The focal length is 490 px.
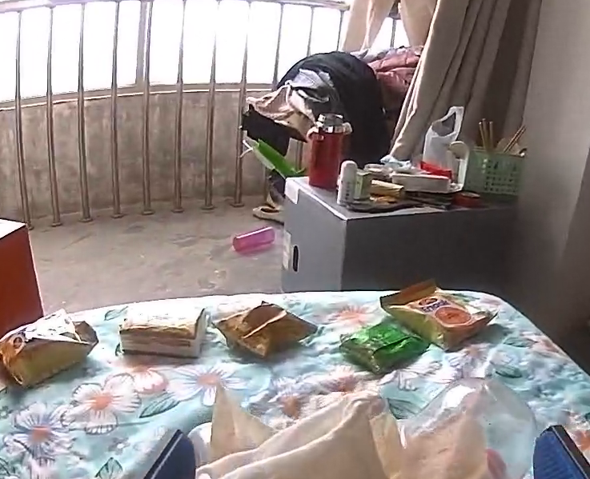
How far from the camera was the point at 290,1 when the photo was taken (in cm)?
215.3

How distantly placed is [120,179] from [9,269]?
54.97 inches

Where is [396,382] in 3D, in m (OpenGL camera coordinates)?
(0.086, -0.122, -0.402)

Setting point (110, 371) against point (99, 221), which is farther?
point (99, 221)

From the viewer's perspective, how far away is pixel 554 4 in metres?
1.220

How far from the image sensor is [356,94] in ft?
5.241

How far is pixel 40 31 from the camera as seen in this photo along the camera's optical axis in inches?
71.91

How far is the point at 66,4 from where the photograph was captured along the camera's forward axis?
71.37 inches

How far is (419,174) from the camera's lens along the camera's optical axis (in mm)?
1273

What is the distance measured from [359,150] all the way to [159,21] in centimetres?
118.0

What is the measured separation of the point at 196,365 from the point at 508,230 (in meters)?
1.154

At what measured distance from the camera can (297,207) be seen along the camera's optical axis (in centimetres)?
132.9

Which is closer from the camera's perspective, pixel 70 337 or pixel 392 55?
pixel 70 337

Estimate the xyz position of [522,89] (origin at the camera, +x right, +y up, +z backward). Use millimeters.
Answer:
(695, 498, -1392)

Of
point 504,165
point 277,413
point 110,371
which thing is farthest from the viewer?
point 504,165

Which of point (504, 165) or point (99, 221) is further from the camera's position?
point (99, 221)

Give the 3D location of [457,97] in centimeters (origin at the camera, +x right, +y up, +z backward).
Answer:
(48.7, 45.2, -142.9)

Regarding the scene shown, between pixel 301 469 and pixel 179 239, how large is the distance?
1.921 m

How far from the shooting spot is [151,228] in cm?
214.1

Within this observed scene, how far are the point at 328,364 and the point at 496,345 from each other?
17.8 cm

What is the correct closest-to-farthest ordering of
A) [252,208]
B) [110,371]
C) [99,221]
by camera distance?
[110,371] → [99,221] → [252,208]

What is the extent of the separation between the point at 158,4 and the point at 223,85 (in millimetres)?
510

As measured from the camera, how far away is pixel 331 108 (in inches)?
60.68
